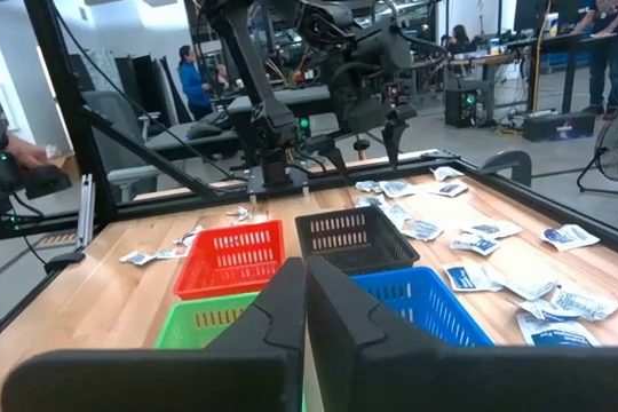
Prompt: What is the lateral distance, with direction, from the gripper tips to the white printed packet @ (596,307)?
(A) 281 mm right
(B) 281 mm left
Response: A

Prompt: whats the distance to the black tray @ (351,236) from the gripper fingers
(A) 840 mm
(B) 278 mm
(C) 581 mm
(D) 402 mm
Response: D

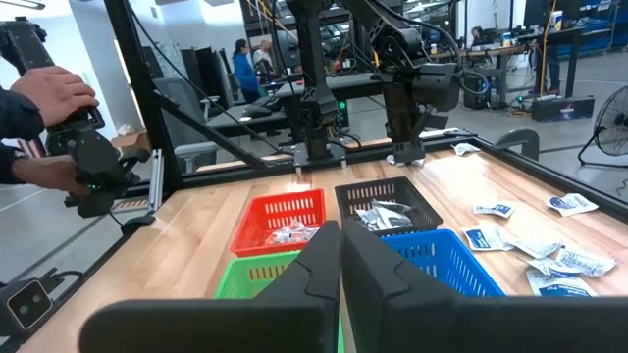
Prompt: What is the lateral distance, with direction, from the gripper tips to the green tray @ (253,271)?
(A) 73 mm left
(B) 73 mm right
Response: A

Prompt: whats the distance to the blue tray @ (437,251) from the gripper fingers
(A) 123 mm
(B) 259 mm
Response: B

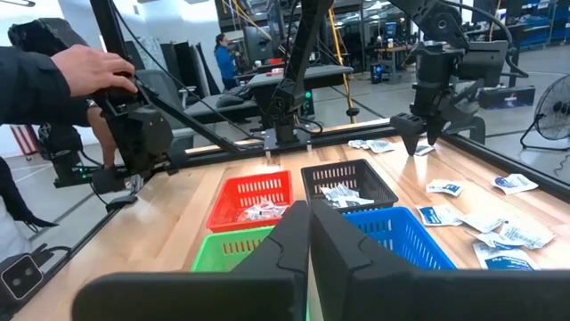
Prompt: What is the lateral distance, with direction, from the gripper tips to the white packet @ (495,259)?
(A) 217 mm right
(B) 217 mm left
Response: A

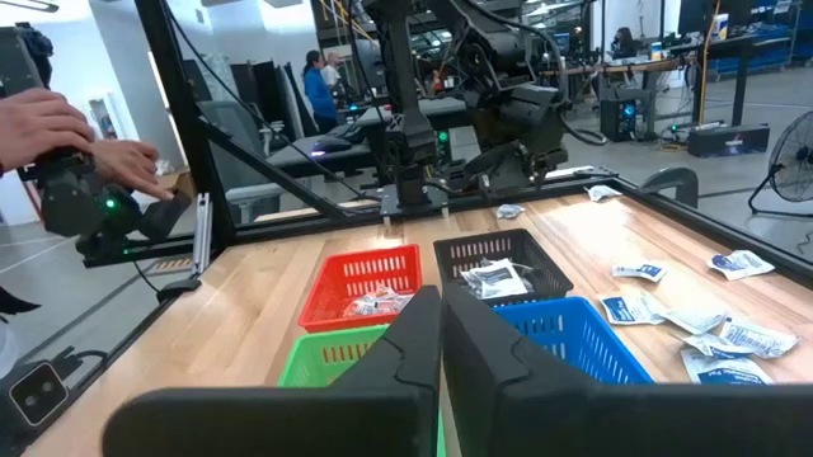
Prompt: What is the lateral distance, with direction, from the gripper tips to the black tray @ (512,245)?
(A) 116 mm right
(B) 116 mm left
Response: A

